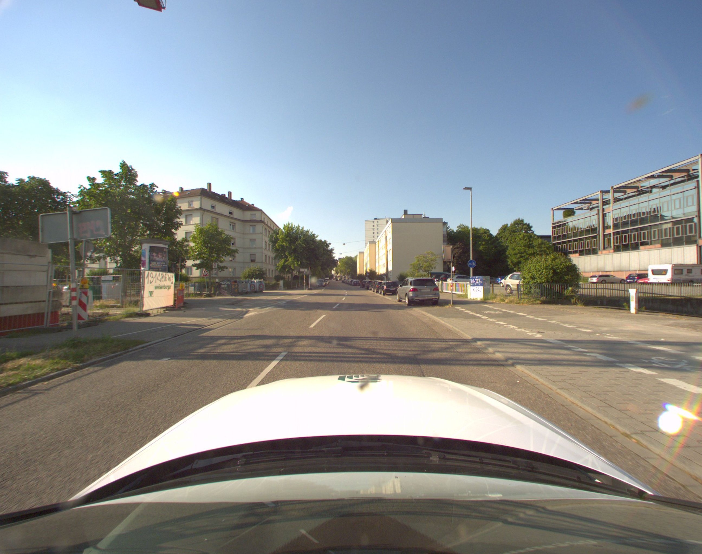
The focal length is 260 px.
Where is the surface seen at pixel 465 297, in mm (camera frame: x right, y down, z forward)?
(8414, 1706, 20082)

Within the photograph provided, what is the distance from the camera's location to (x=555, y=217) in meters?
60.1

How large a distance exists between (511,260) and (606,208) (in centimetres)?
1745

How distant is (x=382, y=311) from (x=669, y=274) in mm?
37366

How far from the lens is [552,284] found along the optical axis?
581 inches

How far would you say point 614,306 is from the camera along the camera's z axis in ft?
47.8

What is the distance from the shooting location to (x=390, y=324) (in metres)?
8.96

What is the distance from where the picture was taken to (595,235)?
49329mm

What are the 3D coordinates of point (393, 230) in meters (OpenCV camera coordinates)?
(8.91, -10.69, 62.86)

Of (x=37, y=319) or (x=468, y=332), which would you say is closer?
(x=468, y=332)

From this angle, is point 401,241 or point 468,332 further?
point 401,241

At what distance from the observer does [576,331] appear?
7504 mm

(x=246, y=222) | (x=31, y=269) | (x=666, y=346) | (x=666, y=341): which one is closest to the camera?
(x=666, y=346)

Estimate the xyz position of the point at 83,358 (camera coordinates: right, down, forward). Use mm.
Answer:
(-5379, 1625, 5176)

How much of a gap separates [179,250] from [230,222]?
2062cm

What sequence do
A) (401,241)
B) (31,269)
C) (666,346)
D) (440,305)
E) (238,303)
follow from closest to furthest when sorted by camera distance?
(666,346)
(31,269)
(440,305)
(238,303)
(401,241)

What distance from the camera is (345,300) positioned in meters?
20.0

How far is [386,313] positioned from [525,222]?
65.9 meters

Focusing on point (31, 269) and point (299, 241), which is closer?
point (31, 269)

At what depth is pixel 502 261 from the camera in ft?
217

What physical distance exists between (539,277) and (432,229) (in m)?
49.8

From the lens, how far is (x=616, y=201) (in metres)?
46.0

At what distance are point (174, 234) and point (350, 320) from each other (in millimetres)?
16612
